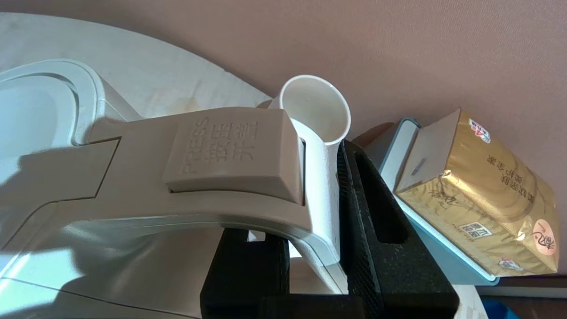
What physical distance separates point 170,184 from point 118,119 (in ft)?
0.130

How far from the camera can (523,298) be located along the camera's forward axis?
0.638 meters

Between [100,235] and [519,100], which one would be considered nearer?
[100,235]

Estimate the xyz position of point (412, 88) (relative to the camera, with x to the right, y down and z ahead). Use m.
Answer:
(0.134, -0.073, 0.315)

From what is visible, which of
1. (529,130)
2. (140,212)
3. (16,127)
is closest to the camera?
(140,212)

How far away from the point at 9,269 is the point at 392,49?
0.300 m

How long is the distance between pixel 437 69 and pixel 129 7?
0.343 m

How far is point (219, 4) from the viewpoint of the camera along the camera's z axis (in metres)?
0.308

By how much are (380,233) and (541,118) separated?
1.025 feet

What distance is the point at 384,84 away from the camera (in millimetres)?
322

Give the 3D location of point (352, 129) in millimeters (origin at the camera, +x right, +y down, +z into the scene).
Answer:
(90, -39, 400)

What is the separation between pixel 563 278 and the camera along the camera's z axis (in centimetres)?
55.5

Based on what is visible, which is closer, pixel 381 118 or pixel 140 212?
pixel 140 212

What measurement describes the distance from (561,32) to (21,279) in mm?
334

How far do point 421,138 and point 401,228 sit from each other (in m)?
0.265

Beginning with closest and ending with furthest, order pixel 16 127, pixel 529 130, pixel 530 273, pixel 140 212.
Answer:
1. pixel 140 212
2. pixel 16 127
3. pixel 530 273
4. pixel 529 130

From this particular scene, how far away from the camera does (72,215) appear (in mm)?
65

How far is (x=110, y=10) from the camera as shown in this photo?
0.365 m

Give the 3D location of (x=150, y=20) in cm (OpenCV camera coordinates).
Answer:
(-15.6, -16.3, 35.7)

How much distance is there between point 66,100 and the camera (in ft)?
0.294

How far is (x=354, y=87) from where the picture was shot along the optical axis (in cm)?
34.0

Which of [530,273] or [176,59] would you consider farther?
[176,59]

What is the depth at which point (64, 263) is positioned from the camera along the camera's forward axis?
72 mm
